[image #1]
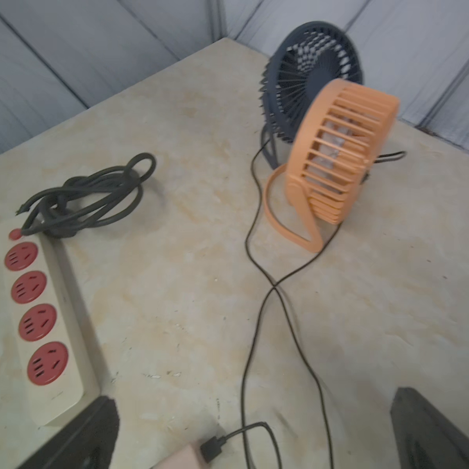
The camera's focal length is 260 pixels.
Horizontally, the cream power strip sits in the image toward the left.
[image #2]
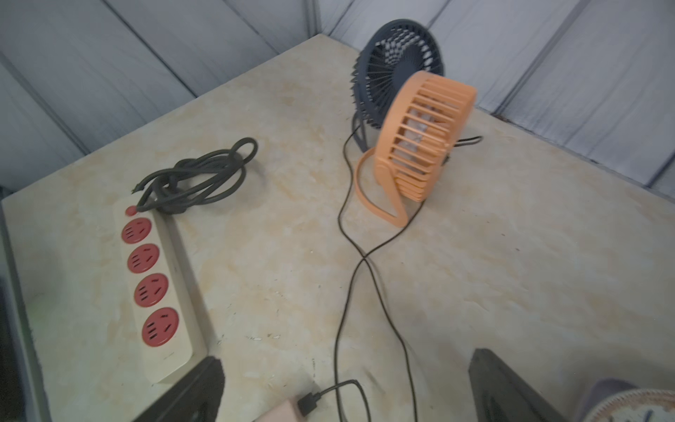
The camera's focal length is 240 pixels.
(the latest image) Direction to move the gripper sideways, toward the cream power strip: left.
